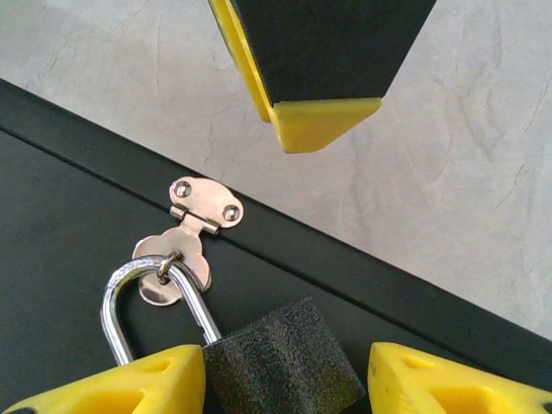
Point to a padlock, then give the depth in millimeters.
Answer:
[239, 362], 94 millimeters

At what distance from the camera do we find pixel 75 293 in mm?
108

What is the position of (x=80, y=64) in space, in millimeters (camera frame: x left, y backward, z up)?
(168, -343, 122)

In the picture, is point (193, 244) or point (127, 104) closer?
point (193, 244)

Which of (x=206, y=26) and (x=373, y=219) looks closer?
(x=373, y=219)

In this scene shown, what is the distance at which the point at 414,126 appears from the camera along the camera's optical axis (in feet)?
1.118

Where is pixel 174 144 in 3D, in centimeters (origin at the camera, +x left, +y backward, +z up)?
(8.2, -32.2, 5.0)

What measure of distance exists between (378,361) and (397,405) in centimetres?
1.3

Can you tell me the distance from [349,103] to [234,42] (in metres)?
0.065

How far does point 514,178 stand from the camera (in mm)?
328

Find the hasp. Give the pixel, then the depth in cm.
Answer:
(186, 237), 11.1 cm

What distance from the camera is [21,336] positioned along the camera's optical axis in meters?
0.104

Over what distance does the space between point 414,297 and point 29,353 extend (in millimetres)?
105

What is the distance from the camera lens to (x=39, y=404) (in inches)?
2.58

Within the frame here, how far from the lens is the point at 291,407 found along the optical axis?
0.297ft

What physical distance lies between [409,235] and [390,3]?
226 millimetres

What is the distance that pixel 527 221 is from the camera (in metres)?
0.316

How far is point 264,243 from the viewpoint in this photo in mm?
114

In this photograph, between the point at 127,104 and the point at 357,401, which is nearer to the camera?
the point at 357,401
